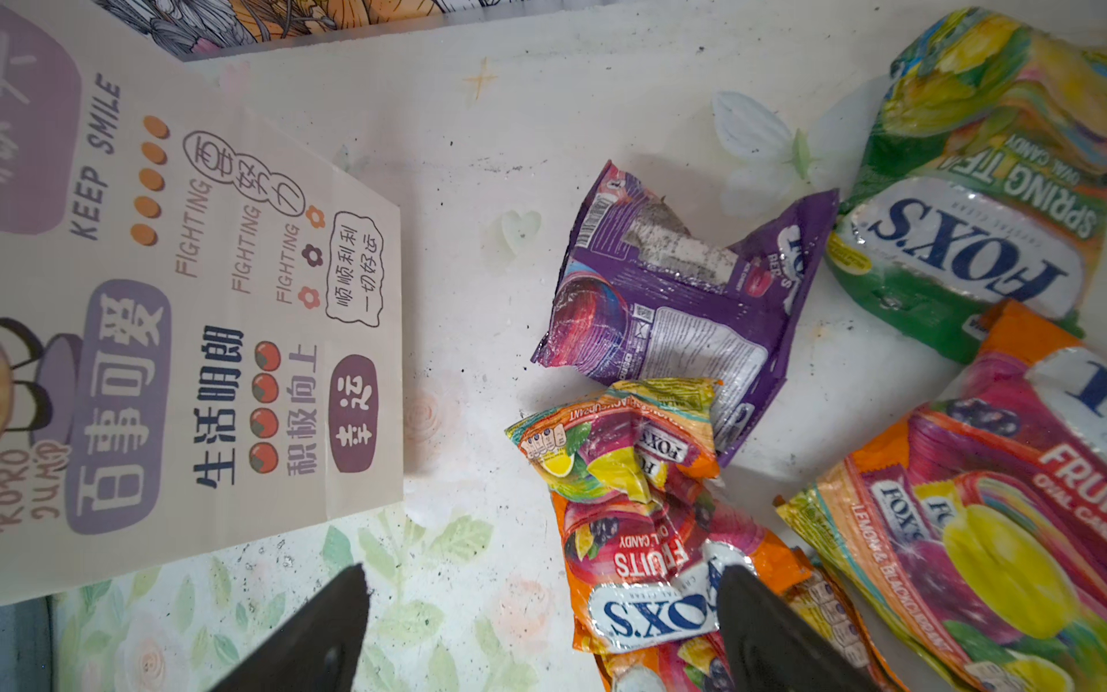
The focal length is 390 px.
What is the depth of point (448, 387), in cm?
30.1
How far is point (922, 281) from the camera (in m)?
0.185
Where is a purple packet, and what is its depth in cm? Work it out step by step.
Position in the image: (666, 306)
Edges: (564, 260), (794, 332)
Span in pixels = sqrt((794 - 564)^2 + (332 - 260)^2) = 241 px
Actual span ≈ 12.8 cm
Depth = focal length * actual span / span in pixels = 390 * 12.8 / 241 = 20.7 cm
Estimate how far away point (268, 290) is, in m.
0.210
